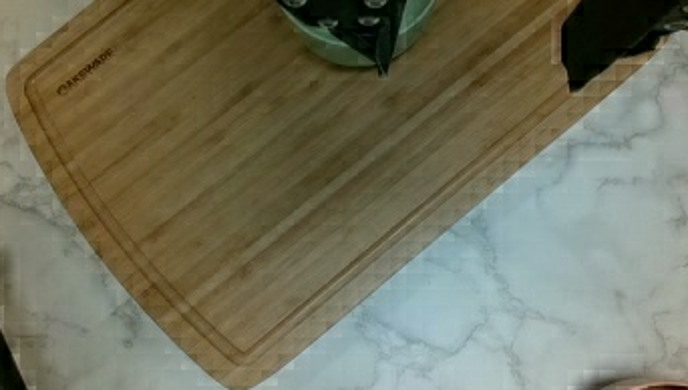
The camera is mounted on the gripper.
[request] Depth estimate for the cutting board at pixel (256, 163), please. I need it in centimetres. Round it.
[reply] 43
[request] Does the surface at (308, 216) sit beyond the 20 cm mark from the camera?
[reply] Yes
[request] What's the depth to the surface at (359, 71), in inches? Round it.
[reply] 17
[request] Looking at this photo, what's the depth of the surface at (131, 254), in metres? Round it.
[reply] 0.43
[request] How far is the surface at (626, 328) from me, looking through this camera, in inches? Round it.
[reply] 17
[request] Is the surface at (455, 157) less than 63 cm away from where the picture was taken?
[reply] Yes
